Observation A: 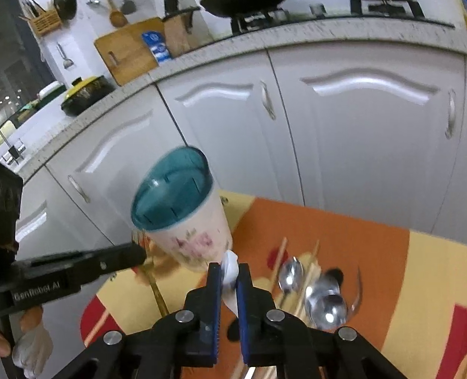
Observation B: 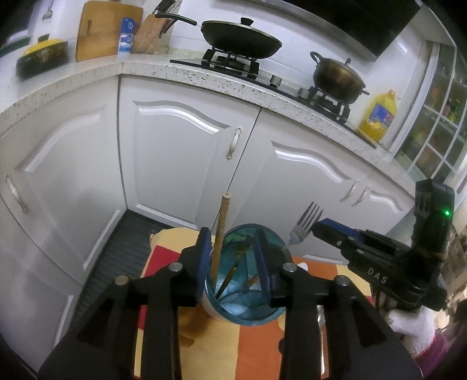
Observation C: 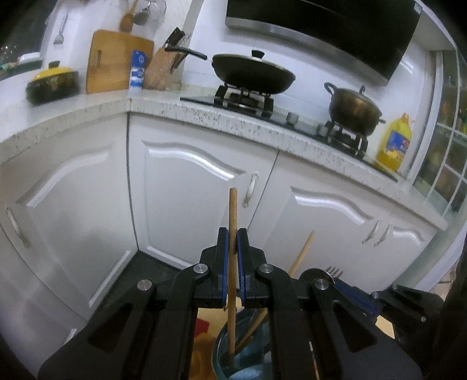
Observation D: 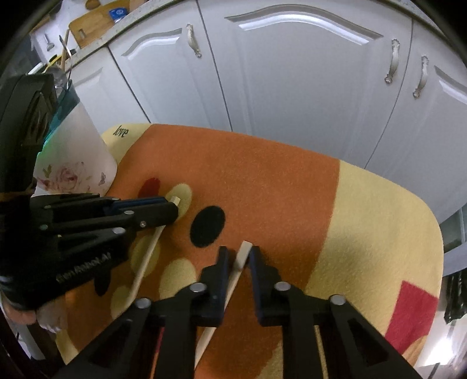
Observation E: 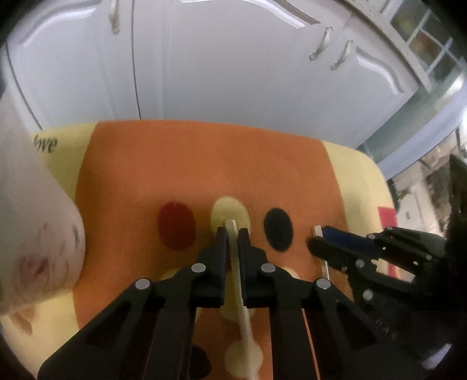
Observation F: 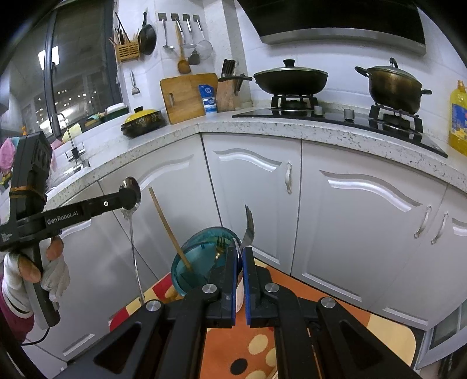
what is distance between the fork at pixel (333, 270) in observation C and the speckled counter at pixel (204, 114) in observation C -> 71.4 cm
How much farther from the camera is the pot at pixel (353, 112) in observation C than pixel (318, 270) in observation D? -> 39.0 cm
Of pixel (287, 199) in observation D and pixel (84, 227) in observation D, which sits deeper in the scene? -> pixel (287, 199) in observation D
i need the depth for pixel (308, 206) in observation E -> 16.0 cm
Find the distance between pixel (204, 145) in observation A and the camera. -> 86.0 cm
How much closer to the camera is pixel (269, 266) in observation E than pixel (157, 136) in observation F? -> 51.9 cm
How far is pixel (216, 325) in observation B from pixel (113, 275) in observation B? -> 63.0 cm
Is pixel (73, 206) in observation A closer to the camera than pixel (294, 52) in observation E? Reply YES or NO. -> NO
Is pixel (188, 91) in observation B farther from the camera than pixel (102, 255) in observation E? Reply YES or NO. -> YES
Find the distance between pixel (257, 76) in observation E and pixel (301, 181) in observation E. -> 34.5 cm
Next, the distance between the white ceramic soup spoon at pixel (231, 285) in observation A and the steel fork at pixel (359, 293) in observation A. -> 19.9 cm
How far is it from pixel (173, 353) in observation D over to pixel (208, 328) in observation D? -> 7.5 cm
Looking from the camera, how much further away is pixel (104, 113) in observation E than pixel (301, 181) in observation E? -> 24.3 cm
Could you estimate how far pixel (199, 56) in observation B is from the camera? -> 78.8 cm
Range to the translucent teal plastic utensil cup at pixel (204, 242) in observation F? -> 31.4 cm
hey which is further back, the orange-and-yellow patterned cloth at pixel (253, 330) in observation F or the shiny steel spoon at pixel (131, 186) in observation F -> the orange-and-yellow patterned cloth
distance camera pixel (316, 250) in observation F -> 62.9 cm
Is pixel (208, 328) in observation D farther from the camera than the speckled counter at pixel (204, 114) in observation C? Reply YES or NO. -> NO
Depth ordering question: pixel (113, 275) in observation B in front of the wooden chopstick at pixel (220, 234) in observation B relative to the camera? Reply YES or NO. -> NO
